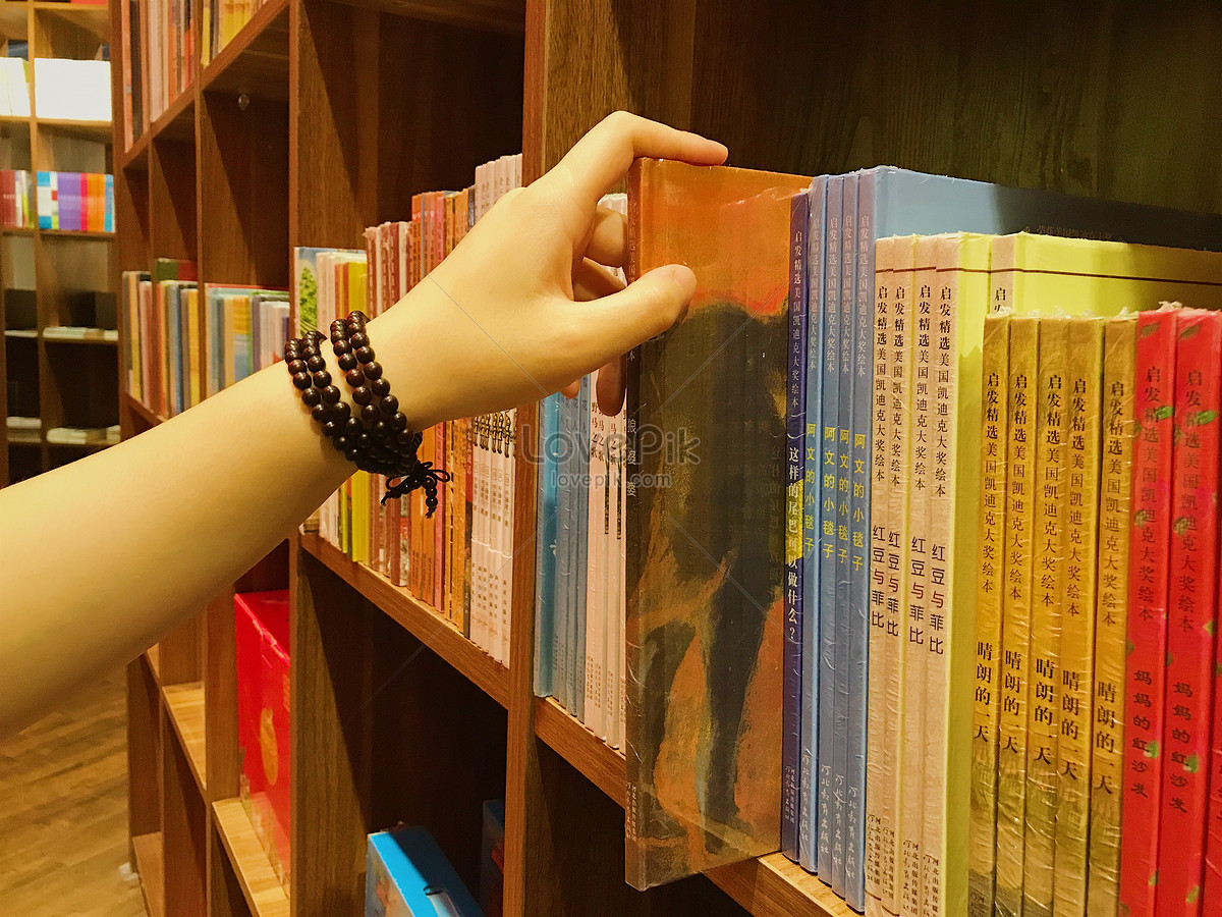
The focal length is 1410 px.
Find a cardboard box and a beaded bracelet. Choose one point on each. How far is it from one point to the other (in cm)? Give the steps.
Cardboard box: at (265, 716), depth ≈ 123.3 cm
Beaded bracelet: at (373, 417), depth ≈ 62.0 cm
Gap across the image ≈ 31.3 cm
Depth gap = 123.3 − 62.0 = 61.3 cm
Distance = √(gap across the image² + depth gap²) = √(31.3² + 61.3²) = 68.8 cm
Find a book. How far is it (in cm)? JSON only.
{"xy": [709, 526], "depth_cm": 58.5}
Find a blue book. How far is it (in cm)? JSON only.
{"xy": [844, 520], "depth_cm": 56.8}
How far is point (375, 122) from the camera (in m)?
1.021
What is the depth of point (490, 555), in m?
0.779
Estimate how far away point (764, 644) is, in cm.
59.7
